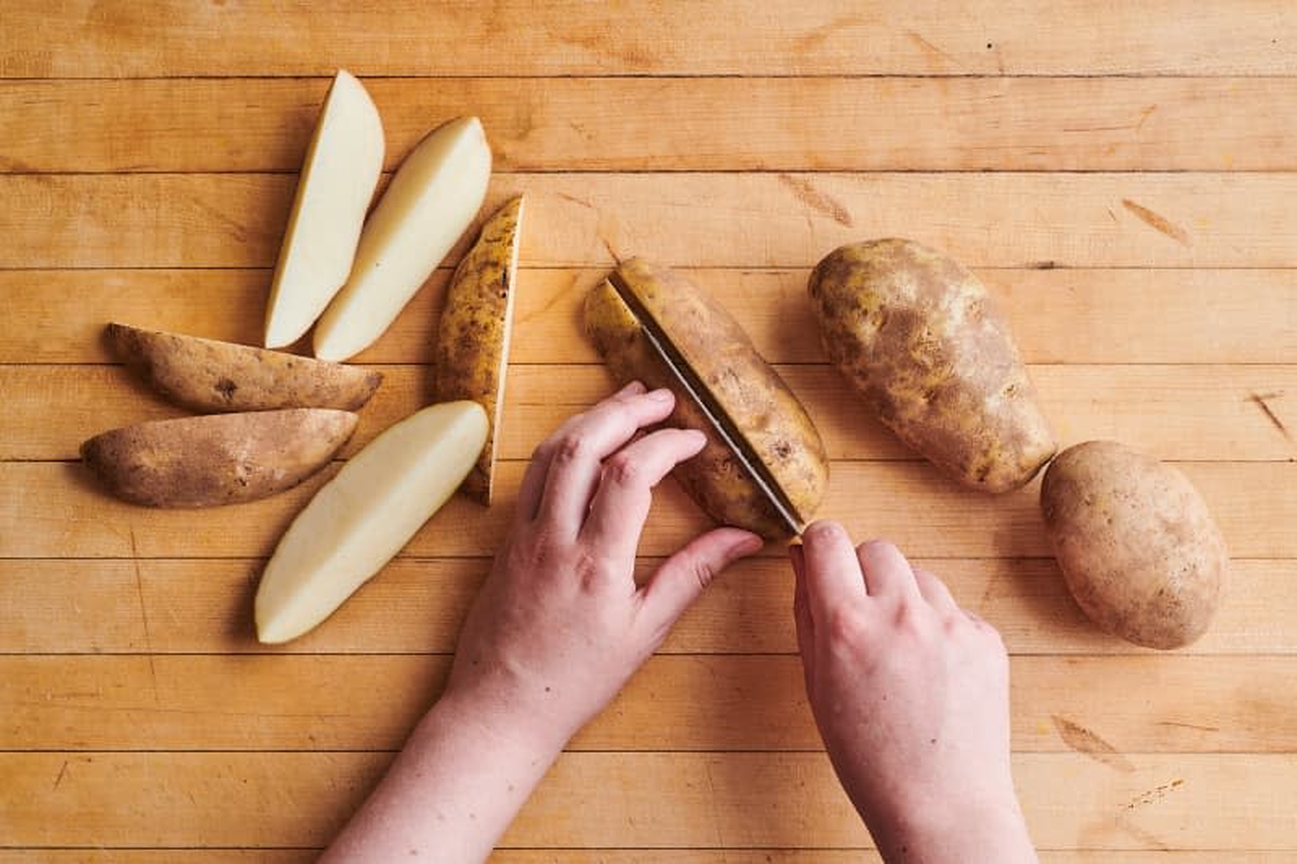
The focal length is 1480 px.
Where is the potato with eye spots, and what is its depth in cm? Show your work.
Position in the image: (933, 360)
Opposite edges: (838, 250), (1030, 477)
Apparent span = √((1030 − 838)² + (477 − 250)²) = 297 px
True span ≈ 13.0 cm
Depth = focal length × true span ÷ apparent span = 1480 × 13.0 ÷ 297 = 64.8 cm
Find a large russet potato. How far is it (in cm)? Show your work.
Position in the image: (725, 386)
Opposite edges: (618, 269), (809, 519)
Apparent span = √((809 − 618)² + (519 − 269)²) = 315 px
True span ≈ 14.0 cm
Depth = focal length × true span ÷ apparent span = 1480 × 14.0 ÷ 315 = 65.8 cm
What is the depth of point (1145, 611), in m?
0.645
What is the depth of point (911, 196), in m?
0.691
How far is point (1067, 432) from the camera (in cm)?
68.8
